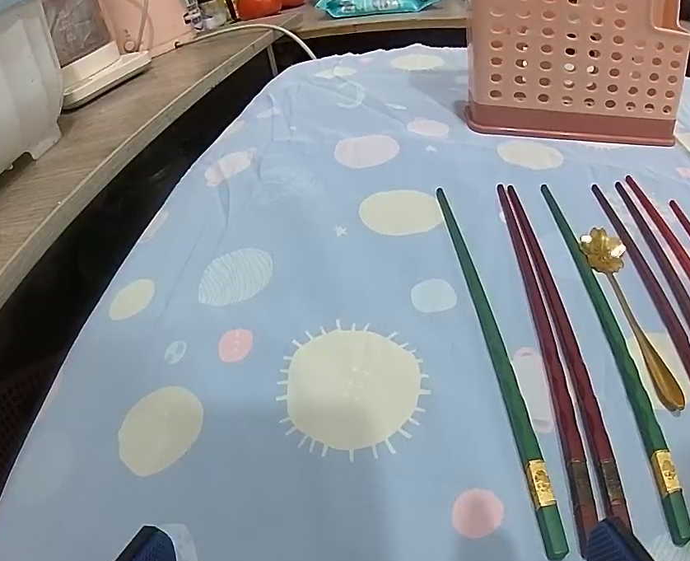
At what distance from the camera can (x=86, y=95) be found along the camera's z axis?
55.5cm

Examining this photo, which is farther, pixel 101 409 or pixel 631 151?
pixel 631 151

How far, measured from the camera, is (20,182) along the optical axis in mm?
401

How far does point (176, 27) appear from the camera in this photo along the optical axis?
704 mm

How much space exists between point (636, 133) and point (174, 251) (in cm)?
37.1

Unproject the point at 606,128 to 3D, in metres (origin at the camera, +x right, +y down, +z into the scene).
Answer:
(0.209, -0.134, 0.365)

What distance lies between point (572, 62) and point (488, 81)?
6.8 centimetres

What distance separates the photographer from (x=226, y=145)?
43.7 centimetres

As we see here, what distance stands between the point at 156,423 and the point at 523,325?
0.18 meters

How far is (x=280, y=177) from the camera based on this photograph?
0.37m

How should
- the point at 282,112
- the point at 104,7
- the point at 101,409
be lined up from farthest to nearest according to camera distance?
1. the point at 104,7
2. the point at 282,112
3. the point at 101,409

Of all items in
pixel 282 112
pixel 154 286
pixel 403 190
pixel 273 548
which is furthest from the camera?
pixel 282 112

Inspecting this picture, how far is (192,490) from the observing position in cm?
19.1

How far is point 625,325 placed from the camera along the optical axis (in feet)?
0.73

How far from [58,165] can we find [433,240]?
343mm

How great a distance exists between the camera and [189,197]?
378 millimetres

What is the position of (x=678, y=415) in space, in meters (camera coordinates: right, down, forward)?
(0.145, 0.053, 0.180)

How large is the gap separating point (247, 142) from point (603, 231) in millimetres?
298

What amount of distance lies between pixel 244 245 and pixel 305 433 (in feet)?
0.48

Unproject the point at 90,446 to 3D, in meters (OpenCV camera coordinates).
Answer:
(-0.127, 0.076, 0.217)

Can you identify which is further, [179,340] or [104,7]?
[104,7]

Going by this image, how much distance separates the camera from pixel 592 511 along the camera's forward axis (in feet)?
0.51

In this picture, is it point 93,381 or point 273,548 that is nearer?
point 273,548
